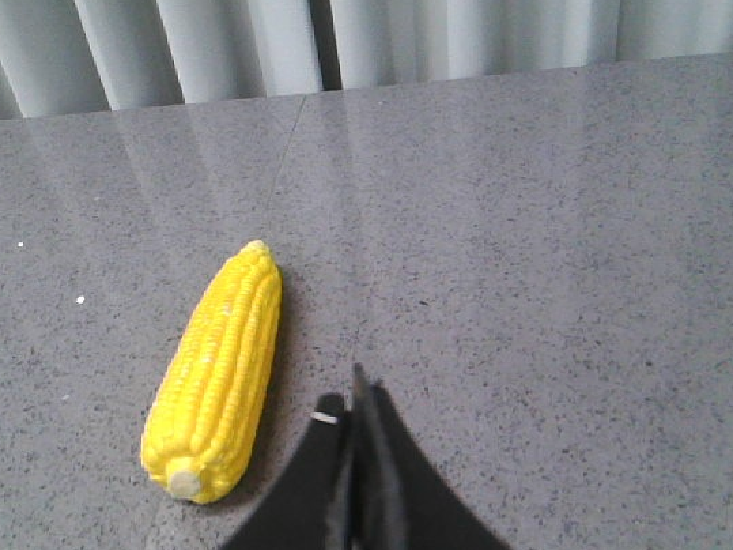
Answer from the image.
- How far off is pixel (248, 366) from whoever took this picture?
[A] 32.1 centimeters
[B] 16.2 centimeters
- A
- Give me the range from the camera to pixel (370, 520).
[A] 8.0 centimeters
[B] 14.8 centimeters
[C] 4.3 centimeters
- A
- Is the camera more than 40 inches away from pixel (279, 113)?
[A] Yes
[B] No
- B
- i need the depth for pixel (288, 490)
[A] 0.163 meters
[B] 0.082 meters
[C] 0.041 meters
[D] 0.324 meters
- B
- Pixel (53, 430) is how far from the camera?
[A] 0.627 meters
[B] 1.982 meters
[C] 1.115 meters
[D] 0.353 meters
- D
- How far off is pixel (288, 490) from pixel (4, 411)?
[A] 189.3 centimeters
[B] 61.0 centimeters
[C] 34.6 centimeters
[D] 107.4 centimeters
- C
